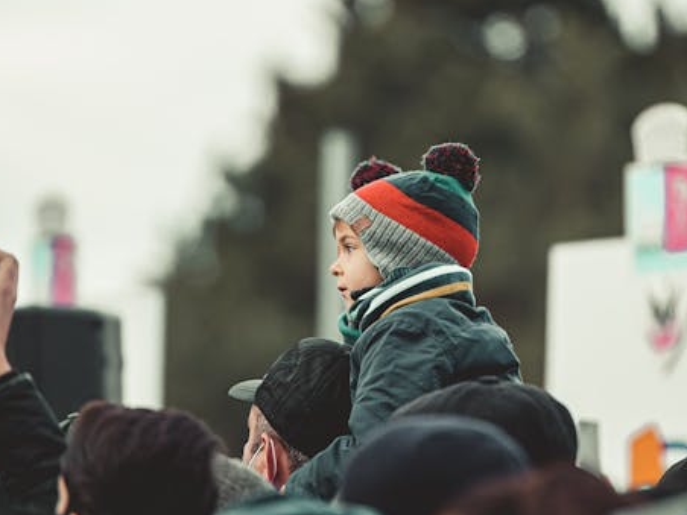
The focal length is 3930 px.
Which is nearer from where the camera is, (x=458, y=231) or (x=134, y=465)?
(x=134, y=465)

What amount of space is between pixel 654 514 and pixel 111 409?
6.57ft

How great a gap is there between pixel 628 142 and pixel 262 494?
179 feet

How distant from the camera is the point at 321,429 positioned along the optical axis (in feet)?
26.9

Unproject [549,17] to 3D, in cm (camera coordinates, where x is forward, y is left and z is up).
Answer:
(6828, -358, 417)

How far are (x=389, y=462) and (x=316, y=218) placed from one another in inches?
2305

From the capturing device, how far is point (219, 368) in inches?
2450

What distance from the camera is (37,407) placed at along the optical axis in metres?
6.70

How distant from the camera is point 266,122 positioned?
66061mm

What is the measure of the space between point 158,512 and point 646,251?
23172mm

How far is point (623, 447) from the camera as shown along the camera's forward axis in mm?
27138

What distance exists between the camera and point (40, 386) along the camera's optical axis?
13944 mm

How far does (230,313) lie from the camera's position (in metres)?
62.3

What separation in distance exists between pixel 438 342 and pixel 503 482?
10.5 ft

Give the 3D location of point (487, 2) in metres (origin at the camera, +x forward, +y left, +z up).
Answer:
(69.72, -2.55, 4.53)

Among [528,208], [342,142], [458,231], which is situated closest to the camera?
[458,231]

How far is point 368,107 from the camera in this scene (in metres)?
65.6

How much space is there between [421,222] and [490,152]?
54.1 metres

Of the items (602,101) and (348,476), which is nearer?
(348,476)

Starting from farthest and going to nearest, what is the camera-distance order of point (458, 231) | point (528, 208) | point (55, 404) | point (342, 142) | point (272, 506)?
point (528, 208) > point (342, 142) > point (55, 404) > point (458, 231) > point (272, 506)

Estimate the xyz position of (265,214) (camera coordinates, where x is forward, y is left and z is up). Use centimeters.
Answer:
(6519, 130, 71)

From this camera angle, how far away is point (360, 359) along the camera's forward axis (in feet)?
25.8
